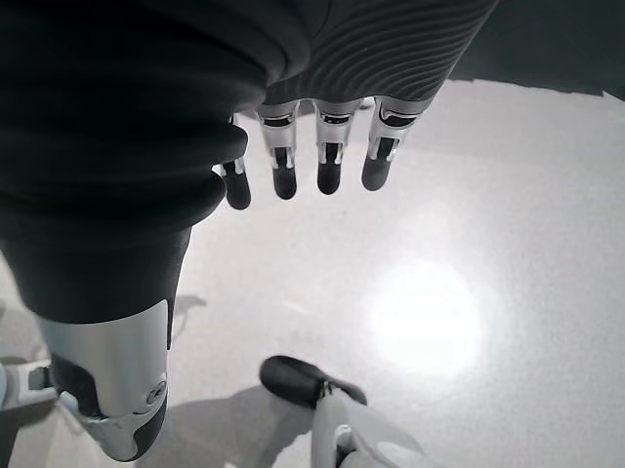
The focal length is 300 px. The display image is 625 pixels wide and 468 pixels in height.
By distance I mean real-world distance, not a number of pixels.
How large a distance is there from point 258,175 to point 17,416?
586 mm

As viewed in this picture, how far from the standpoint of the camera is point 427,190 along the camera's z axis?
0.577m

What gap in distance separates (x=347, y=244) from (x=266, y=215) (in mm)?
166

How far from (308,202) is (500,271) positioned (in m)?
0.367

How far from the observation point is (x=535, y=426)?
48.1cm

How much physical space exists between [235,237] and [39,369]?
1.161 ft

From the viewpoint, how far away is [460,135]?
596mm

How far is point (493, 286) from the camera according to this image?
20.95 inches

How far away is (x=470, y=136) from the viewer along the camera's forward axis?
59.4cm

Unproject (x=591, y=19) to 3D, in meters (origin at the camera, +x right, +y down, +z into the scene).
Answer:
(0.602, -0.464, 0.636)

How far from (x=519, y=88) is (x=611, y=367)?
0.530 m

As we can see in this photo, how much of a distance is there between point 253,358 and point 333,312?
0.532 ft

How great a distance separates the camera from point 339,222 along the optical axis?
1.891 ft

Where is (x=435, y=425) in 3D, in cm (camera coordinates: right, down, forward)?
(20.4, 30.8, 49.2)

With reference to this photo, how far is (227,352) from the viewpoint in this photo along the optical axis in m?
0.538

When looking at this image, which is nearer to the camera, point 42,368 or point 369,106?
point 42,368

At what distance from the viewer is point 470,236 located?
1.816 feet

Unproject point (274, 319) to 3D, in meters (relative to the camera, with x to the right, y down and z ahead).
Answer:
(-0.062, 0.151, 0.546)

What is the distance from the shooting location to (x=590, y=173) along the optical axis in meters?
0.564
